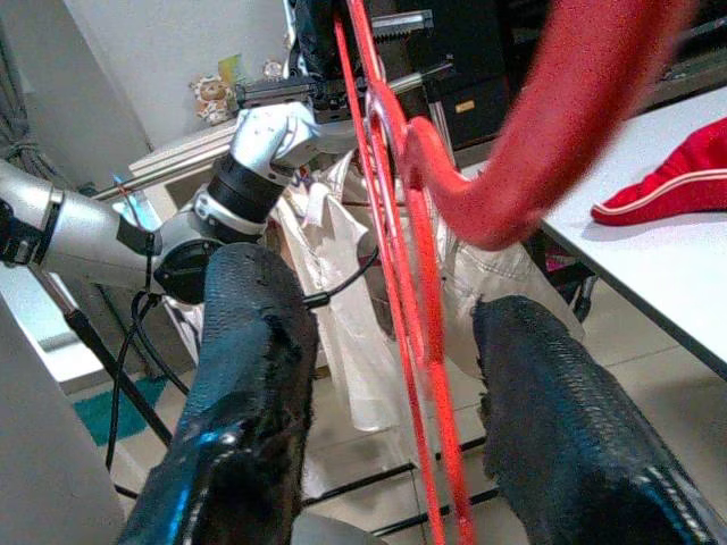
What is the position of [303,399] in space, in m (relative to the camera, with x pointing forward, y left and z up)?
(0.074, 0.010, -0.021)

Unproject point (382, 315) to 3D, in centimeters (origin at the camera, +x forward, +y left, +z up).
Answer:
(84.9, -3.3, -8.6)

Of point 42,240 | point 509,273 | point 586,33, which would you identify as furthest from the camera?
point 509,273

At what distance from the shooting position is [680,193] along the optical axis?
479mm

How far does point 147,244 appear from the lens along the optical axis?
0.373 meters

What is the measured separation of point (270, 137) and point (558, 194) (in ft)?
1.044

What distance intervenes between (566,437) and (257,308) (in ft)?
0.164

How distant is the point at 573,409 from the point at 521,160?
0.035 meters

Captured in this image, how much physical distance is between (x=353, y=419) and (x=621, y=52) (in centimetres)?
88.0

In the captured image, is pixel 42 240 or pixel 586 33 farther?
pixel 42 240

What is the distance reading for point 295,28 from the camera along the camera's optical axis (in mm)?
258

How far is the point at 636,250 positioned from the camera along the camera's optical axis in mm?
463

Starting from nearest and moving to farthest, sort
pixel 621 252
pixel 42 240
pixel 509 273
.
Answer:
pixel 42 240, pixel 621 252, pixel 509 273

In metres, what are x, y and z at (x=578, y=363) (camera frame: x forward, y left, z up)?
(0.071, -0.033, -0.015)

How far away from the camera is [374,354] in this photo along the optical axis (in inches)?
33.53

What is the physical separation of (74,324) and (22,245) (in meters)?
0.585

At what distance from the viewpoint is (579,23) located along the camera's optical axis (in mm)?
65

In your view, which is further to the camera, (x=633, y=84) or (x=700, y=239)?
(x=700, y=239)

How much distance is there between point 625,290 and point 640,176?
0.809 ft

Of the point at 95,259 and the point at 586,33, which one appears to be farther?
the point at 95,259

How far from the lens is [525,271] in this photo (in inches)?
30.70

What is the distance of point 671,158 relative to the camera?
1.787ft

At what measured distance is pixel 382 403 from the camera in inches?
34.15
